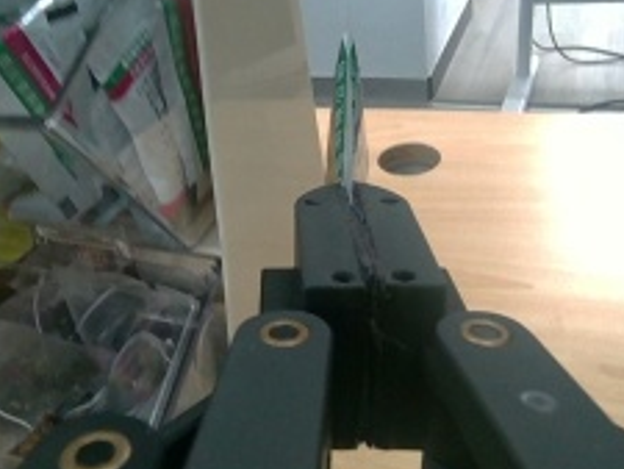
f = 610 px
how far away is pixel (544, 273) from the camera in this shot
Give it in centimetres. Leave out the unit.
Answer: 36.3
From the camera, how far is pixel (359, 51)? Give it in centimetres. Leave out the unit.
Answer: 190.3
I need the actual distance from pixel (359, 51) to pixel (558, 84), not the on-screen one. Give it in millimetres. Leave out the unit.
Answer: 640
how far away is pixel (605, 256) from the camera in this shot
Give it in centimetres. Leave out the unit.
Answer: 36.6
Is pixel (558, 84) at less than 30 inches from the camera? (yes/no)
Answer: No
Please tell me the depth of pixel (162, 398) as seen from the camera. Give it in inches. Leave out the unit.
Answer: 8.0
